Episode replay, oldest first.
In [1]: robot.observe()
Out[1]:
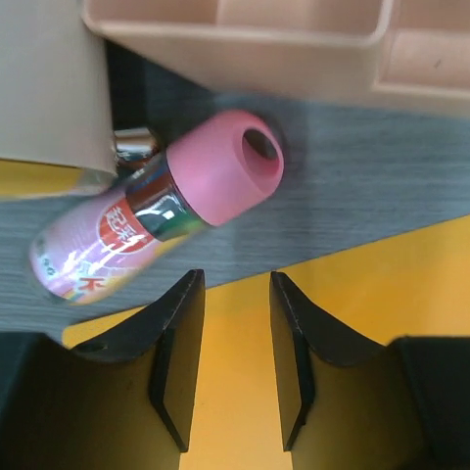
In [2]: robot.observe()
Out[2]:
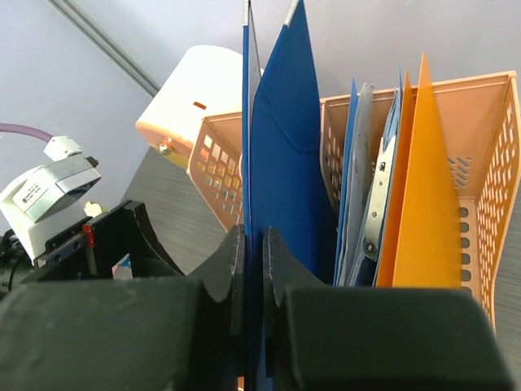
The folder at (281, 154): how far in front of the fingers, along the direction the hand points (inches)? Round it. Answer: 2 inches.
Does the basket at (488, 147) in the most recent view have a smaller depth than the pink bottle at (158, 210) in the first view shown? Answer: No.
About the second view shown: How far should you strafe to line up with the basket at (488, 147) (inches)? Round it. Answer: 10 inches to the right.
